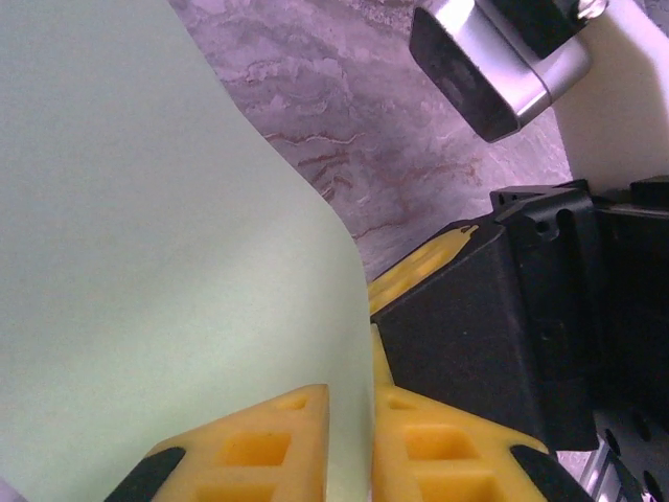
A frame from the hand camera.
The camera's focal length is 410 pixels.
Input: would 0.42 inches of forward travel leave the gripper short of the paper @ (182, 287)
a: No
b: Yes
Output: b: Yes
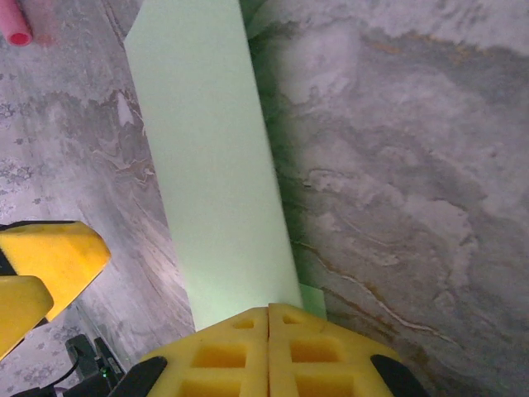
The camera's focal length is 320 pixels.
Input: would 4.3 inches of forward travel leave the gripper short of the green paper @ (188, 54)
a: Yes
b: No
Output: b: No
